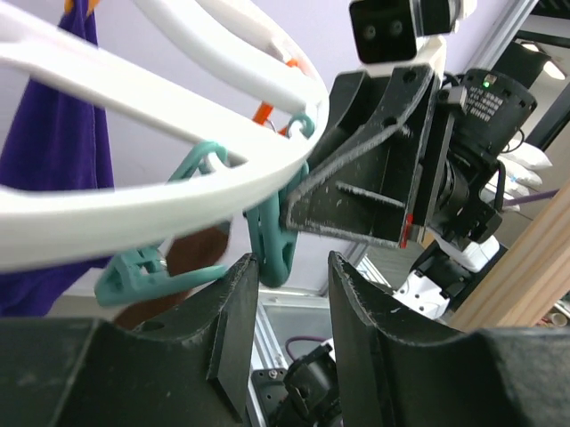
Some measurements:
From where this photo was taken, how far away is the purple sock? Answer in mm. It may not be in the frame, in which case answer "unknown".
260 millimetres
